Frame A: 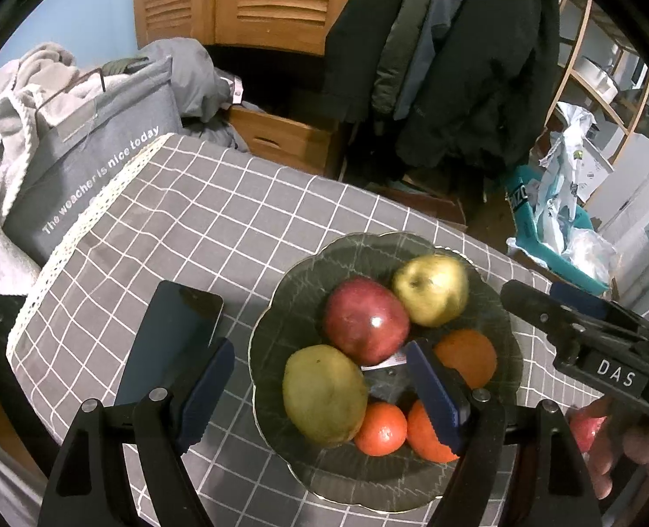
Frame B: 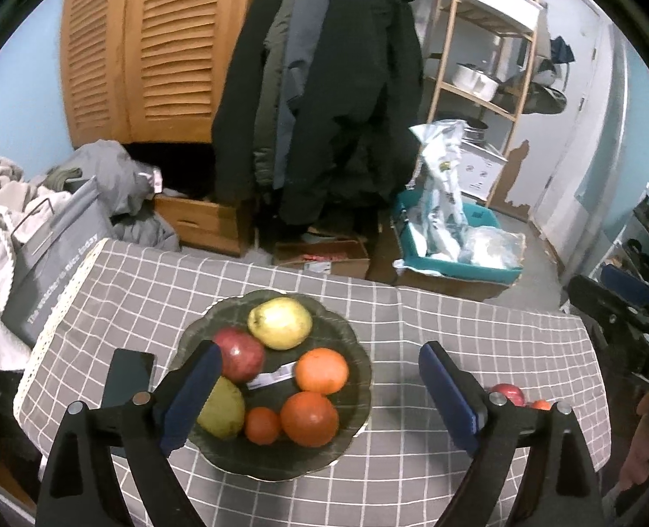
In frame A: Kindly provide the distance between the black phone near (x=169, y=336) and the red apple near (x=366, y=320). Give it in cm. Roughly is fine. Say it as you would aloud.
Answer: Seventeen centimetres
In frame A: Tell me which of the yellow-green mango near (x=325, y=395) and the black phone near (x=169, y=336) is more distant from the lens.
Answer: The black phone
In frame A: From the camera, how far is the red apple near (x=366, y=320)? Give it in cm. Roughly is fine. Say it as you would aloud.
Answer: Eighteen centimetres
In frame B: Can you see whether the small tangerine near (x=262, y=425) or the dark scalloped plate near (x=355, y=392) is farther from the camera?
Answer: The dark scalloped plate
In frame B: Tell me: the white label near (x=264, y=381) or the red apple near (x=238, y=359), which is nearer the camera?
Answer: The red apple
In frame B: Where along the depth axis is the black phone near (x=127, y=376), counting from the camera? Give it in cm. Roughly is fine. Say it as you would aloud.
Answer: Twenty-six centimetres
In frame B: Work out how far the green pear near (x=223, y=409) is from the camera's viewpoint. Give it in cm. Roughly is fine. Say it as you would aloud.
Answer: Twenty-three centimetres
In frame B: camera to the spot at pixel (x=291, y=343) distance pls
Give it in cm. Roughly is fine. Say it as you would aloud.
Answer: Thirty-one centimetres
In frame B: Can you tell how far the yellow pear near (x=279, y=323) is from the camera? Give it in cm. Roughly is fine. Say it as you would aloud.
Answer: Thirty centimetres
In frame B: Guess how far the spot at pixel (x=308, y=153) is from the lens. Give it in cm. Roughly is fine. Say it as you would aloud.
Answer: Forty-nine centimetres
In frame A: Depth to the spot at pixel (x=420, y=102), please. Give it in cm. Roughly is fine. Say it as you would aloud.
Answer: Thirty-eight centimetres
